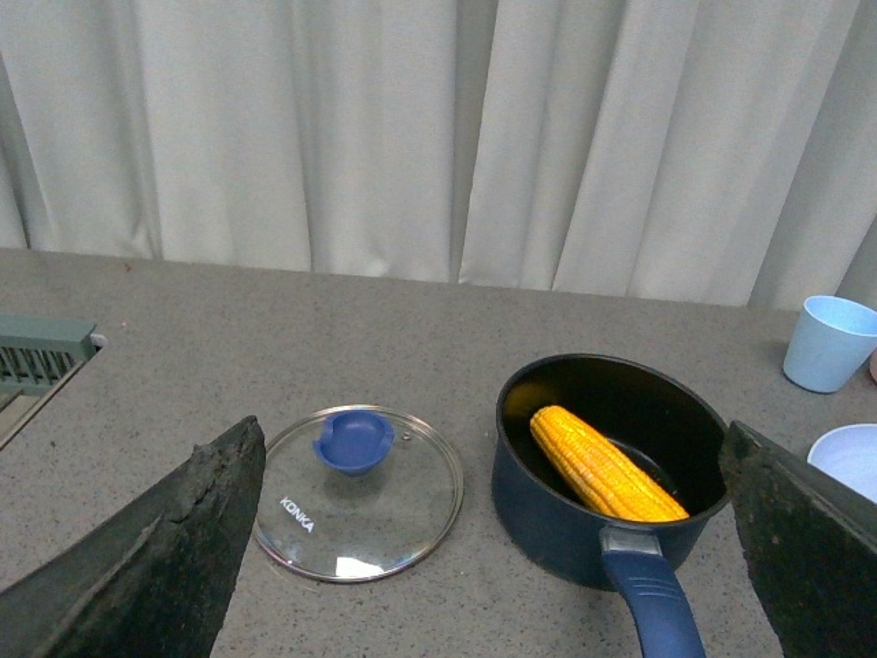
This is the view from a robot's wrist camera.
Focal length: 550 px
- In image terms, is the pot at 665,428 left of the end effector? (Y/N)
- N.
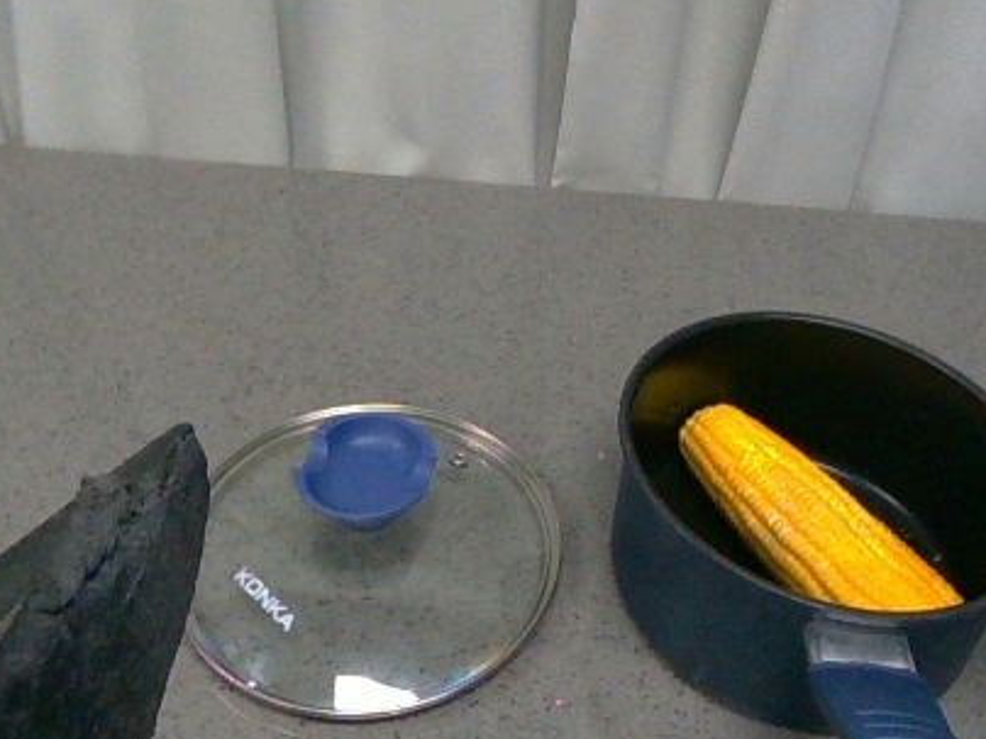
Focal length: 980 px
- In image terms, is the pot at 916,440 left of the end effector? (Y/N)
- N.
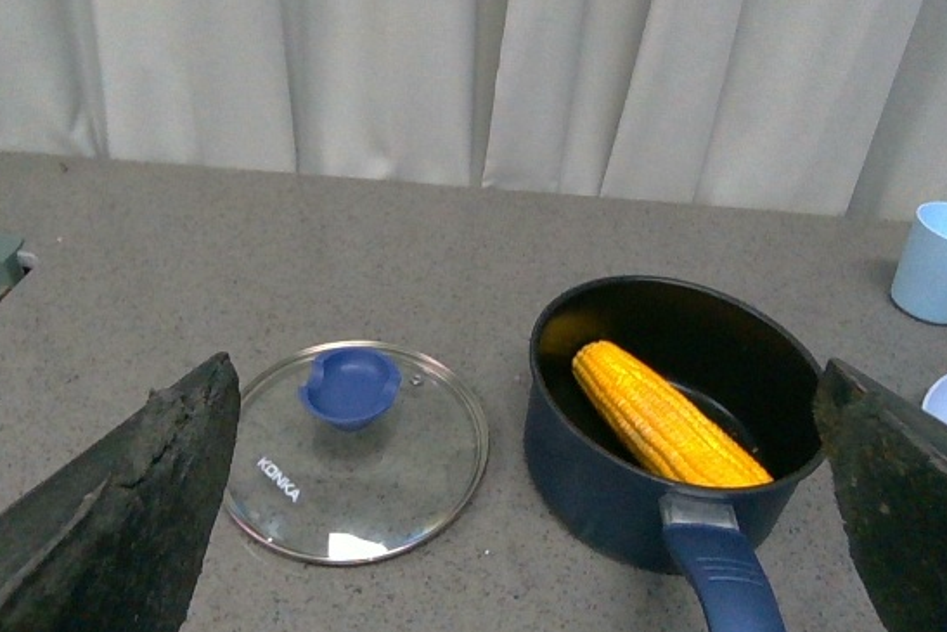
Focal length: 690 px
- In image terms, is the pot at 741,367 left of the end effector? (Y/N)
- N.
